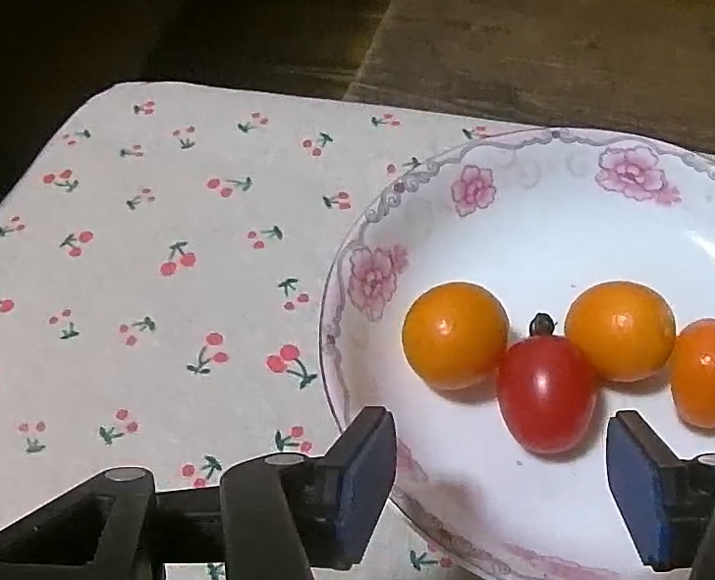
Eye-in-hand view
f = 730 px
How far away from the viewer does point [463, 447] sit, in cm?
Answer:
22.1 cm
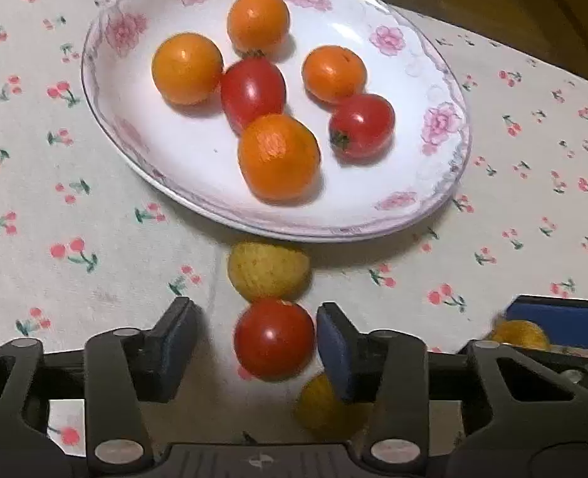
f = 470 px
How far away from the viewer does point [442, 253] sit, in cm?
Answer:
21.6 cm
